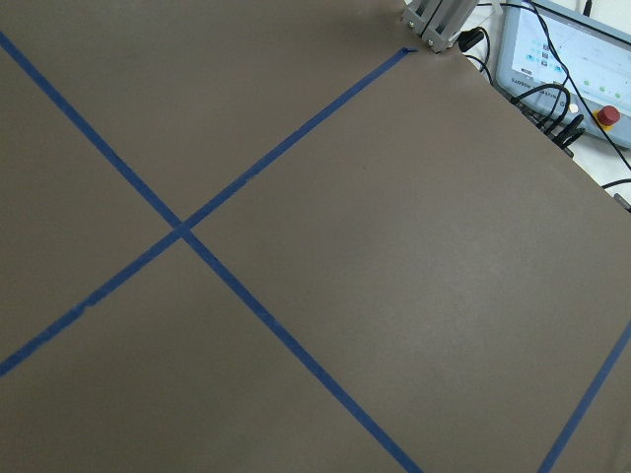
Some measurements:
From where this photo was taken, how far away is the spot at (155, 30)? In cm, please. 48.6
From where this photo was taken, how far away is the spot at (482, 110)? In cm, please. 54.6
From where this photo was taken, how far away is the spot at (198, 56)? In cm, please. 48.6
